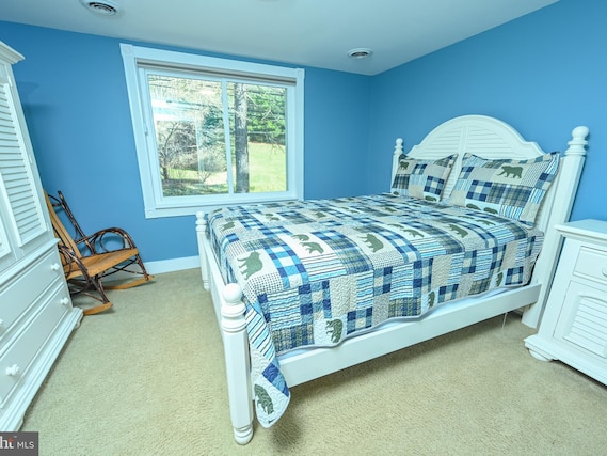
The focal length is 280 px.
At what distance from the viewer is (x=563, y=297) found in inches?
61.1

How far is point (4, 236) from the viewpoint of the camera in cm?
138

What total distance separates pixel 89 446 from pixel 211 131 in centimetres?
260

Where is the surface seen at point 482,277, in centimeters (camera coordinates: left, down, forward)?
(-103, 28, 157)

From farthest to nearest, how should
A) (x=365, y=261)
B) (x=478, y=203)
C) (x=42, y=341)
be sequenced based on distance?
(x=478, y=203)
(x=42, y=341)
(x=365, y=261)

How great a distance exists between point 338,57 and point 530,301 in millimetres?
2695

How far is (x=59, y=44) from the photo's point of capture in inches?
86.5

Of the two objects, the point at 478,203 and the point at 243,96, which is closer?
the point at 478,203

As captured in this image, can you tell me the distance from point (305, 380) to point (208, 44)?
2.78m

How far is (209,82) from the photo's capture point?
279 centimetres

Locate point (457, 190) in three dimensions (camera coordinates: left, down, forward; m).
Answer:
(-1.25, -0.30, 2.22)

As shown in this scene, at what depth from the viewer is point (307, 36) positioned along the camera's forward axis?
7.63ft

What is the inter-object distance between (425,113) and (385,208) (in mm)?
1377

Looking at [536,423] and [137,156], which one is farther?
[137,156]

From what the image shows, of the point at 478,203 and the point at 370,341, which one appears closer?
the point at 370,341

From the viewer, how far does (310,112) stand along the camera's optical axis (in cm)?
320

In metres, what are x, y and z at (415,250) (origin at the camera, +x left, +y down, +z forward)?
(-0.55, 0.11, 1.35)

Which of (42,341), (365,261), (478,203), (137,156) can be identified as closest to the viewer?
(365,261)

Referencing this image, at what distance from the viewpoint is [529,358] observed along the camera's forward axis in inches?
65.0

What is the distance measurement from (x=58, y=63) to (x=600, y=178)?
394cm

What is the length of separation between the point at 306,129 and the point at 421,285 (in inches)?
94.7

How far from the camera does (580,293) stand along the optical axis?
1482mm

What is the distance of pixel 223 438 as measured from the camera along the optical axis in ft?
3.93
